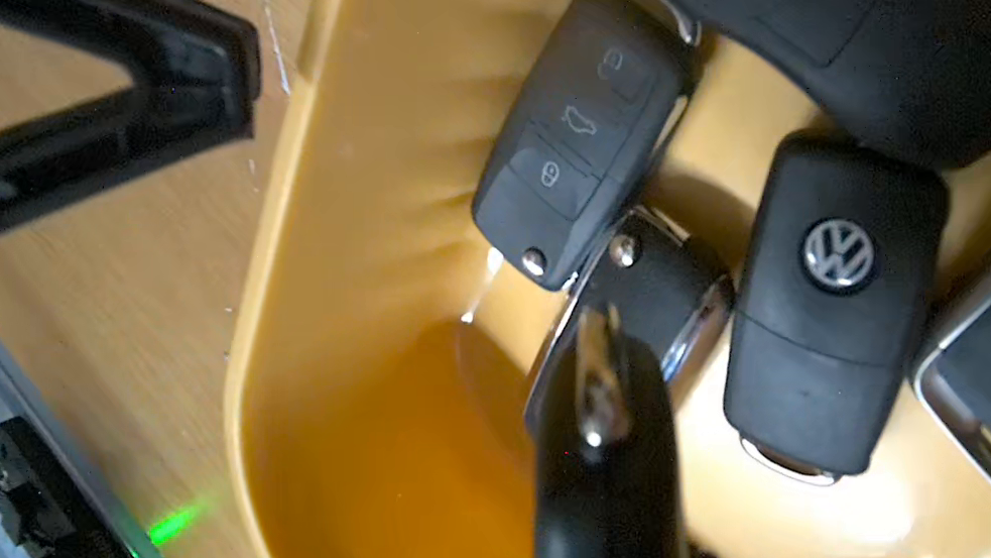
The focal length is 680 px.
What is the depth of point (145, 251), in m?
0.276
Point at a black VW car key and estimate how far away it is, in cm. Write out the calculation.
Position in the image: (837, 281)
Edge pixels: (795, 470), (867, 150)
Size in pixels = sqrt((867 - 795)**2 + (470 - 150)**2) = 328 px
True size ~ 6.2 cm
Distance = focal length * true size / size in pixels = 680 * 6.2 / 328 = 12.9 cm
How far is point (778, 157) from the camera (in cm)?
12.7
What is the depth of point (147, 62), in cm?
9.8
